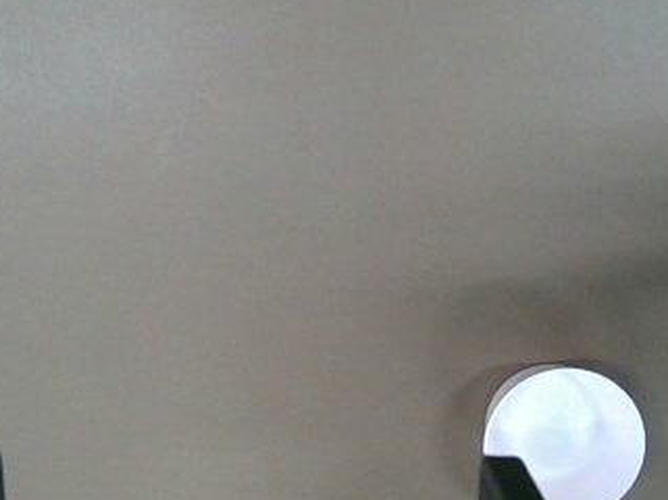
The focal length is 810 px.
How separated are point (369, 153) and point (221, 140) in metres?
0.112

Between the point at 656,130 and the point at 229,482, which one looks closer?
the point at 656,130

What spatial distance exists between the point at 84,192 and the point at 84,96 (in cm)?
7.3

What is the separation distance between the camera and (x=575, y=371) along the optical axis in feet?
2.039

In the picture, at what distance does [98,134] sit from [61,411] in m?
0.223

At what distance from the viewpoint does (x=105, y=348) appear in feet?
2.071

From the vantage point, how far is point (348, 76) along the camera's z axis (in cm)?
59.9

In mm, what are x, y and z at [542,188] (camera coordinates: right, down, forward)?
(157, -47, 620)

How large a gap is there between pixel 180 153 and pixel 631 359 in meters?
0.385

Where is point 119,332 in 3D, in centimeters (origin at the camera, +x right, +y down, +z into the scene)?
(-16.9, 6.4, 62.9)

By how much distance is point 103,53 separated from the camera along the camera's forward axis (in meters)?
0.589

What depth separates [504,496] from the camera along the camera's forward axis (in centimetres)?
13.8

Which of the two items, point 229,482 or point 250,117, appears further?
point 229,482

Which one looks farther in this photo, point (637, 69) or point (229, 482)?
point (229, 482)

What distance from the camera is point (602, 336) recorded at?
64.4 centimetres

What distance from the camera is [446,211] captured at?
0.621 meters

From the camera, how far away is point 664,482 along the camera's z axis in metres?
0.668

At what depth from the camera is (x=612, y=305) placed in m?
0.639

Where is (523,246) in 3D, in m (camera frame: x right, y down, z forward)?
(0.144, -0.003, 0.628)

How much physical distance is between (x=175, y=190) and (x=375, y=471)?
0.274m

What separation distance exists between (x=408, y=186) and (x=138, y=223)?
20.9 cm
